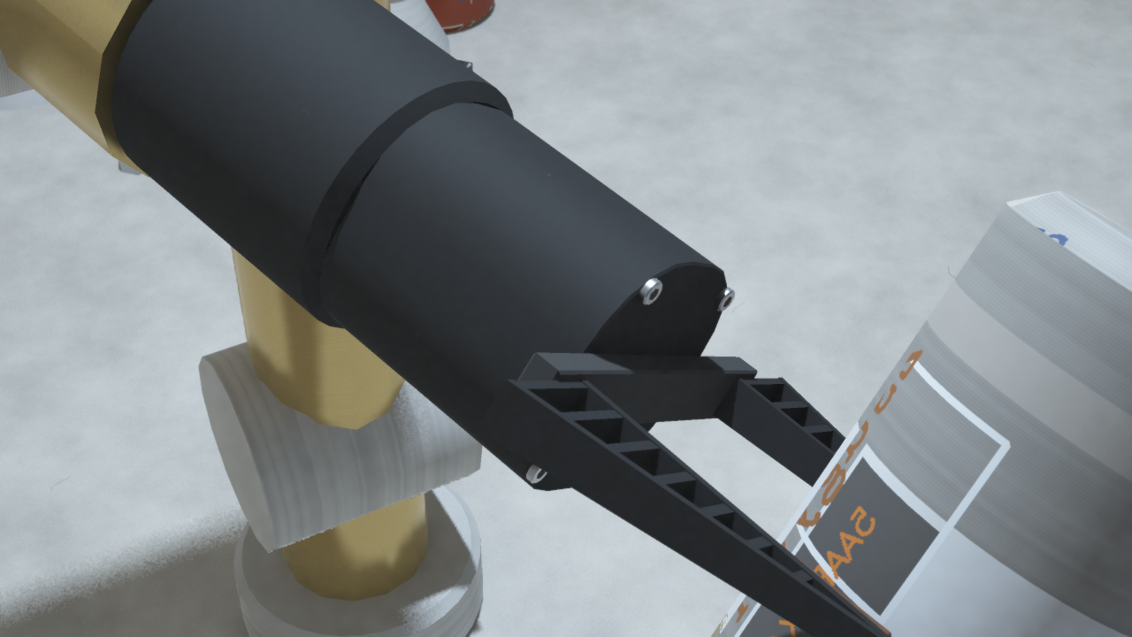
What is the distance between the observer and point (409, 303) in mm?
298

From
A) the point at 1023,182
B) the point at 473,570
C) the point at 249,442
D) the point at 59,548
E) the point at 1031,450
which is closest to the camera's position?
the point at 1031,450

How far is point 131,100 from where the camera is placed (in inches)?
12.91

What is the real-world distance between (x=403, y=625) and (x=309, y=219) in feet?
1.299

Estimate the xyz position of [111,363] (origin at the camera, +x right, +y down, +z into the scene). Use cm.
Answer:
(-23.8, 2.3, 84.6)

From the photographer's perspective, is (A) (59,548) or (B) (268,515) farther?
(A) (59,548)

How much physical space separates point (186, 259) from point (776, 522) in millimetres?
370

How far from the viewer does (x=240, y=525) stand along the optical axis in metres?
0.760

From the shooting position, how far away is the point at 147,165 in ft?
1.103

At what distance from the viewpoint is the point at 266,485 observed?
1.979 ft

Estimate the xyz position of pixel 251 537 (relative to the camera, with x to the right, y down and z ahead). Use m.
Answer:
(-0.138, 0.096, 0.708)

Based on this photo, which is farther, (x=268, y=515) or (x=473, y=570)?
(x=473, y=570)

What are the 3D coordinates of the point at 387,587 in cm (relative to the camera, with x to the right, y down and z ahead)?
(-7.5, 11.3, 68.2)

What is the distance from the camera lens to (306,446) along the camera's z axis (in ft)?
1.997

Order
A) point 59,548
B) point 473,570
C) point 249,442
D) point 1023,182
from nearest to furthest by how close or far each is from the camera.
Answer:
point 249,442
point 473,570
point 59,548
point 1023,182

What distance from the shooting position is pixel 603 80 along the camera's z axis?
1.047 metres

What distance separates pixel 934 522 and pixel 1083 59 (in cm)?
88.9

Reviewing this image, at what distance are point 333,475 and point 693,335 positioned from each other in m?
0.326

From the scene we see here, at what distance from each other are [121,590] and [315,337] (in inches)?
8.68

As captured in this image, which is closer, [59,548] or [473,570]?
[473,570]

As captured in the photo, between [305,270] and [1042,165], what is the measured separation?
74.9 cm

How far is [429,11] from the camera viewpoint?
841 millimetres

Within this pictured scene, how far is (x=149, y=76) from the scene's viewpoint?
0.323 metres
